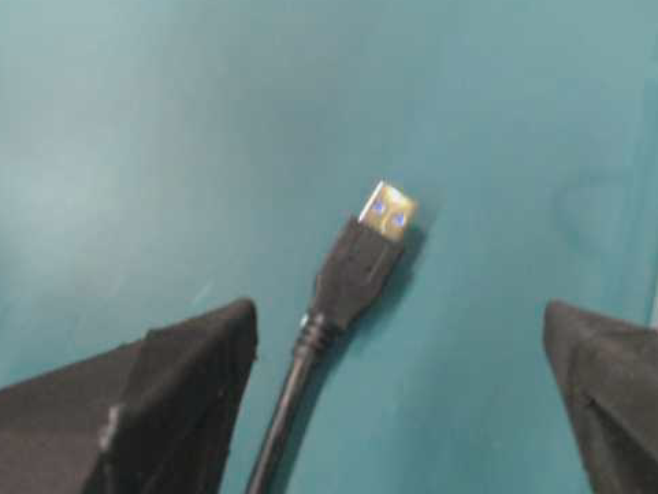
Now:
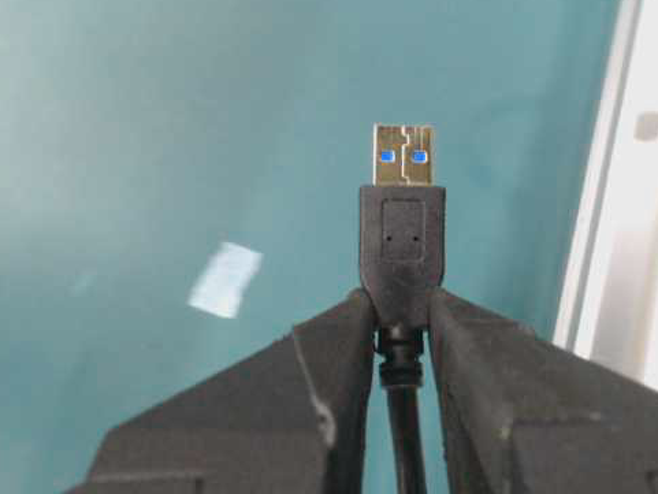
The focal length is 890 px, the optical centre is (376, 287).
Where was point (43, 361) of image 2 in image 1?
hidden
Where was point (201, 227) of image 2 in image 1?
[313, 257]
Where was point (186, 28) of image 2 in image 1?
[311, 89]
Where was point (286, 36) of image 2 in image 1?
[400, 104]
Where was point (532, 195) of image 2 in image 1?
[619, 256]
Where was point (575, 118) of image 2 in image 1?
[657, 194]
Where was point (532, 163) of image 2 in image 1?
[619, 229]
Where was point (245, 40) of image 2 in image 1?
[363, 104]
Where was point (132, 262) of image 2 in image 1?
[246, 281]
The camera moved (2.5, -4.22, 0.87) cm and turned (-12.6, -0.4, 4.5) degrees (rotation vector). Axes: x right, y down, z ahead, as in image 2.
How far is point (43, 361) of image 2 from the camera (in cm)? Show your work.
In image 1: hidden, so can't triangulate
Depth by eye ~ 20.6 cm
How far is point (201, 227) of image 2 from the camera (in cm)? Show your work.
In image 1: (313, 257)
Lens distortion: small
Without the rotation = (313, 257) rotated by (12.6, 0.4, -4.5) degrees = (307, 62)
Shift in y = 62 - 227 = -165 px
Pixels from centre = 62 - 287 = -225 px
Depth = (focal length * move down - pixels from centre * move ahead) / shift = (890 * (-4.22) - (-225) * 0.87) / (-165) = (-3755.8 - (-195.75)) / (-165) = -3560.05 / (-165) = 21.6 cm
